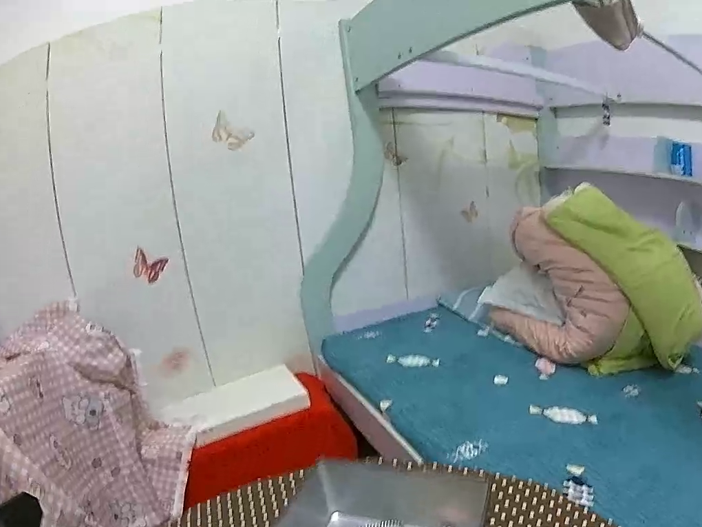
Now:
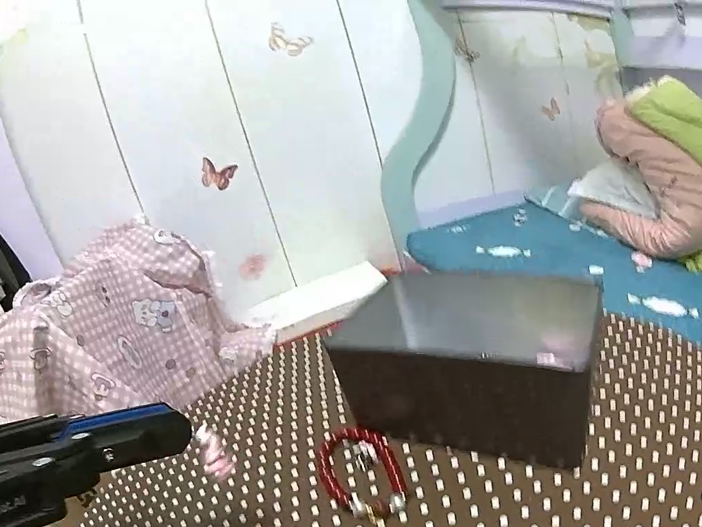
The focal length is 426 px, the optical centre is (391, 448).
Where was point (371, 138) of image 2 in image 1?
[296, 242]
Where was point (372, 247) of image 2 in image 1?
[289, 351]
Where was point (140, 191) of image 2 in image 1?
[75, 275]
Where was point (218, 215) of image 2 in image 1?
[146, 308]
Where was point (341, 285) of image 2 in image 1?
[257, 391]
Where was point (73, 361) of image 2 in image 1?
[11, 461]
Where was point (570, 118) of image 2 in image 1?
[487, 220]
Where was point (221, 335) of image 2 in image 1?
[143, 432]
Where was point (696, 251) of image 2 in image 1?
[598, 356]
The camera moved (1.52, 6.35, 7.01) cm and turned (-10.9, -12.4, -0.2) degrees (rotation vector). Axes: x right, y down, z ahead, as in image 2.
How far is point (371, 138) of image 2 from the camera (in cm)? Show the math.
Match in image 1: (296, 242)
Lens distortion: too large to triangulate
Depth by eye ≈ 112.6 cm
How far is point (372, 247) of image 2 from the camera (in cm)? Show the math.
Match in image 1: (289, 351)
Lens distortion: too large to triangulate
Depth by eye ≈ 138.5 cm
